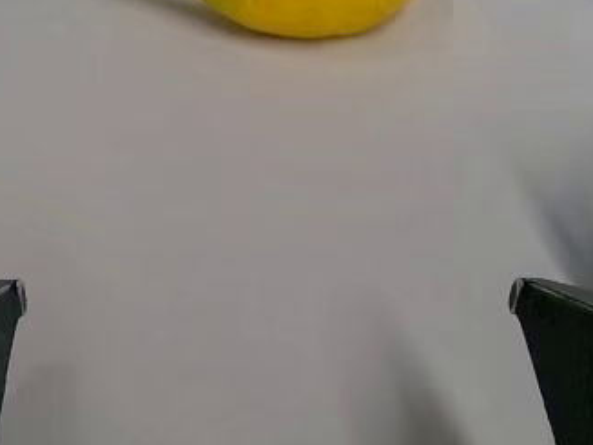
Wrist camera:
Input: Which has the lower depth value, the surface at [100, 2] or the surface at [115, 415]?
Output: The surface at [115, 415]
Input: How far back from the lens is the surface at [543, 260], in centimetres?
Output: About 17.8cm
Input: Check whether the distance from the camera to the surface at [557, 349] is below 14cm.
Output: Yes
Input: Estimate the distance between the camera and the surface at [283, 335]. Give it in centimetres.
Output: About 13.7cm
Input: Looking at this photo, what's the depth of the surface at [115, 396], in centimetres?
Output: About 11.7cm
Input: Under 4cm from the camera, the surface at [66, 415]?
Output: No
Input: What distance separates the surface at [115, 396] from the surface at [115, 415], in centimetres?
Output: About 0.4cm
